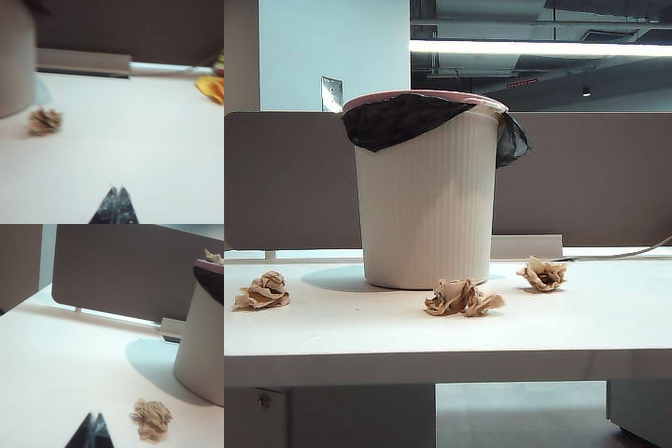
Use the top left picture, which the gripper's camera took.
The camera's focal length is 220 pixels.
**Question:** Which direction and how far sideways to align the fingertips with the wad located at (43, 121), in cm?
**Answer:** left 17

**Question:** What's the distance to the wad located at (43, 121) from the camera position, in cm?
**Answer:** 41

